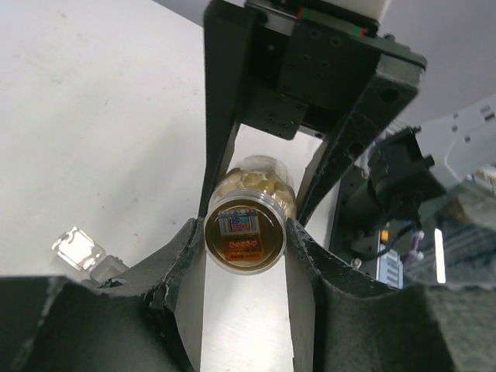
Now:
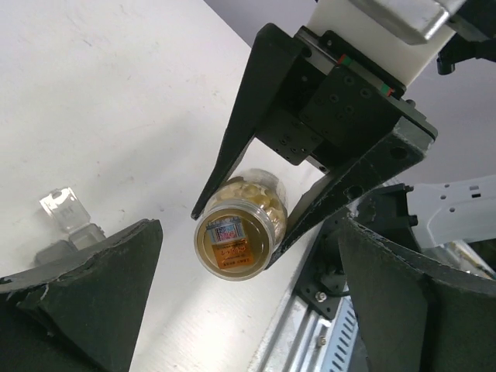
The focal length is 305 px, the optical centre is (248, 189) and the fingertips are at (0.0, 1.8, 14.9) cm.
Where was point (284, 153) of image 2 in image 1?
[275, 130]
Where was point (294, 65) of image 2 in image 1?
[254, 36]
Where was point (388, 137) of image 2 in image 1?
[374, 81]
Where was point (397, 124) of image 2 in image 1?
[379, 64]
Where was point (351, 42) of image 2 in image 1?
out of view
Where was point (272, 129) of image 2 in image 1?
[256, 111]
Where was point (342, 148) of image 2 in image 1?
[330, 108]
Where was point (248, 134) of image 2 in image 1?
[229, 122]
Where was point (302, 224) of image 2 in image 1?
[311, 198]
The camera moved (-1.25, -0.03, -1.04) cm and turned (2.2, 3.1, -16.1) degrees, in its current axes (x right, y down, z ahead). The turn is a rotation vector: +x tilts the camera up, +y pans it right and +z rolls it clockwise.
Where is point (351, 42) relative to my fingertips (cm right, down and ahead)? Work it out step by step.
Same point in image 1: out of view, so can't triangulate
Depth by eye ≈ 14.5 cm
Right of the camera ≈ 5.0 cm
Down from the camera ≈ -7.1 cm
Offset = (right, down, depth) - fingertips = (5.0, -7.1, 14.5) - (0.0, 1.8, 14.9) = (5.0, -8.9, -0.4) cm
Between the fingers? no
